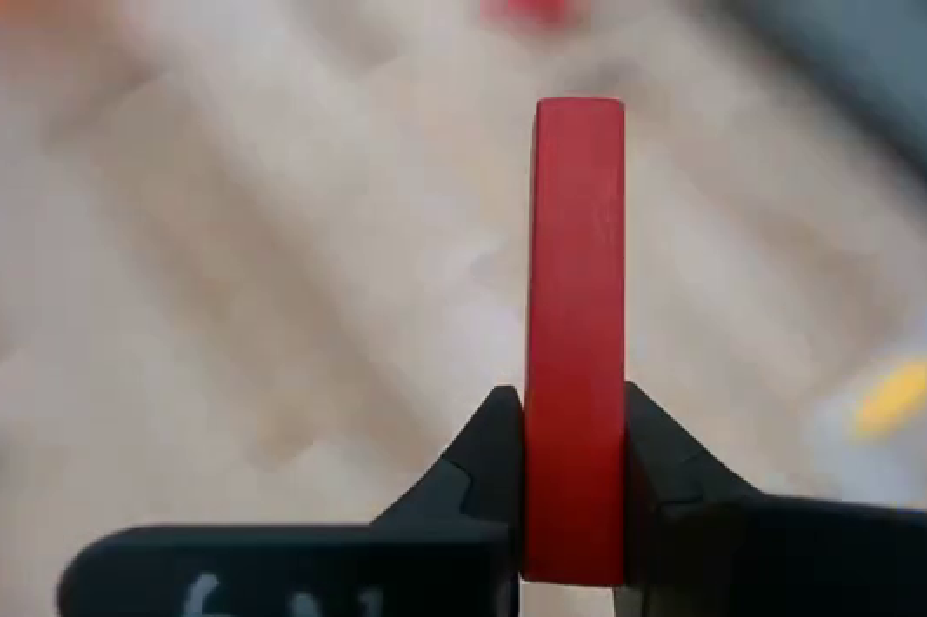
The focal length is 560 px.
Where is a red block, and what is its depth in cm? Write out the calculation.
Position in the image: (574, 324)
Edge pixels: (573, 583), (578, 99)
Size in the image = sqrt((578 - 573)^2 + (583 - 99)^2) = 484 px
Real size ≈ 7.9 cm
Depth = focal length * real size / size in the image = 560 * 7.9 / 484 = 9.1 cm
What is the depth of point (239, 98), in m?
0.368
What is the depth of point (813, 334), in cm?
33.2
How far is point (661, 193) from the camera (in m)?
0.357
